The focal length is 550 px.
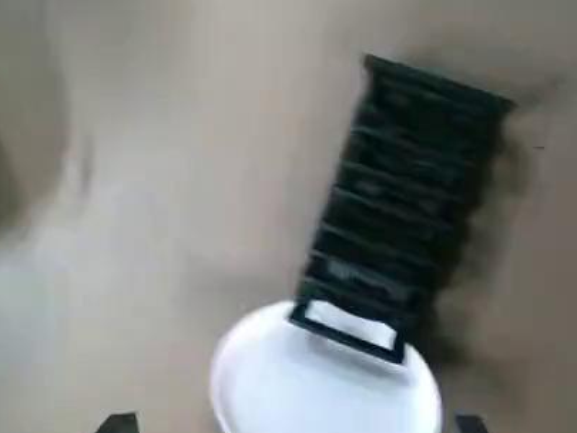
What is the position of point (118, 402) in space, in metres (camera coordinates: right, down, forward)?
(-0.178, 0.196, 0.590)

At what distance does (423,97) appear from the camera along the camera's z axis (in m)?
0.447

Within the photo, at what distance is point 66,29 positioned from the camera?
553mm

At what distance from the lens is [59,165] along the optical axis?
572mm

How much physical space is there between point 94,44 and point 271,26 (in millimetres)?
176

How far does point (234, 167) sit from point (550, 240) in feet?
0.975

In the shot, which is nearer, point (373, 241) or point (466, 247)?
point (373, 241)

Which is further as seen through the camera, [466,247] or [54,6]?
[54,6]

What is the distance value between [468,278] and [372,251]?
10.2 centimetres

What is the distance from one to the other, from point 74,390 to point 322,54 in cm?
43.3

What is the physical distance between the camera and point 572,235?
469 mm

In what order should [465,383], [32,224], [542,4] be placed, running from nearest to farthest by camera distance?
[542,4], [465,383], [32,224]

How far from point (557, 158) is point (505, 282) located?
119mm

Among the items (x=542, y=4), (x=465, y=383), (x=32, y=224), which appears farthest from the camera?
(x=32, y=224)

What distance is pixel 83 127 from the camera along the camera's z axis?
561mm

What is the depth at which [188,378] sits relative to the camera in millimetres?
568

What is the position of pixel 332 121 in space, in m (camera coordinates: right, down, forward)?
(0.041, -0.086, 0.505)

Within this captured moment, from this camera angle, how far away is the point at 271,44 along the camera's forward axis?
0.509 metres

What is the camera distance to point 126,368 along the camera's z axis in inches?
22.95

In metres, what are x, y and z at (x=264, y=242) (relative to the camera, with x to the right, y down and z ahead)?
(-0.022, 0.025, 0.533)

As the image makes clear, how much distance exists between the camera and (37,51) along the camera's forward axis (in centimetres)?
56.2

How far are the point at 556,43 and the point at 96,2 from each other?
0.423 meters
